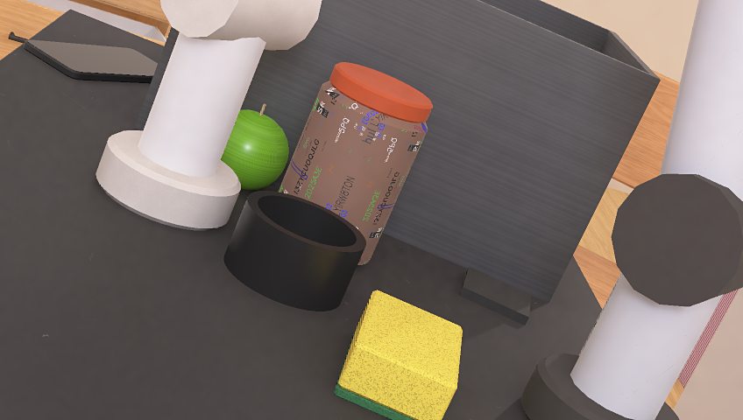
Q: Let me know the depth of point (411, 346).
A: 28.8 inches
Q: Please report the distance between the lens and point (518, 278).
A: 41.3 inches
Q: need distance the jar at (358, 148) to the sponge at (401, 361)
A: 8.8 inches
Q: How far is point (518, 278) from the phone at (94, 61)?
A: 18.2 inches
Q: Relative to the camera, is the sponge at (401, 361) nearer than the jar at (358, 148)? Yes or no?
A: Yes
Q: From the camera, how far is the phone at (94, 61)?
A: 45.2 inches
